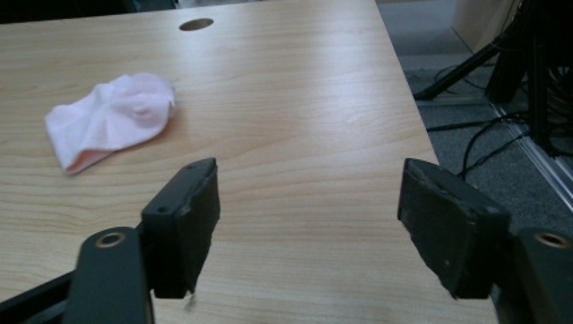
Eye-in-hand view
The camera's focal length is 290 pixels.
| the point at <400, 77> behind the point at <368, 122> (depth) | 0.04 m |
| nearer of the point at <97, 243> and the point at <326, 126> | The point at <97, 243> |
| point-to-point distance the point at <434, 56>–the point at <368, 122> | 1.70 m |
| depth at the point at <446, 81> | 1.33 m |
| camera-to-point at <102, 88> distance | 0.25 m |
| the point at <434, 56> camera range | 1.63 m |
